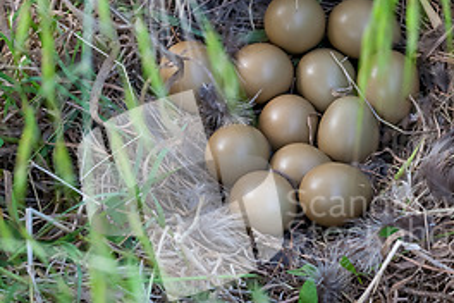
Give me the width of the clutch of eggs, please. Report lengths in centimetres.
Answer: 13.3cm
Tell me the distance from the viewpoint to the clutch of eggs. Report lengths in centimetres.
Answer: 75.4cm
